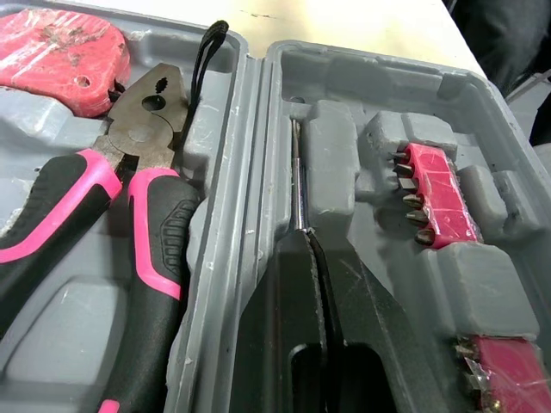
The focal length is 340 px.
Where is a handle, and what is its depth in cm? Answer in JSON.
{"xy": [164, 201], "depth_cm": 10.4}
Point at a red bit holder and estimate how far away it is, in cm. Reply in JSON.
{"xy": [444, 208], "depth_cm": 12.0}
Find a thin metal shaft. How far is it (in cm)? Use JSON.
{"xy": [299, 219], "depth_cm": 11.5}
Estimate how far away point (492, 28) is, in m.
0.839
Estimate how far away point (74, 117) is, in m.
0.128
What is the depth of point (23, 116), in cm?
12.0
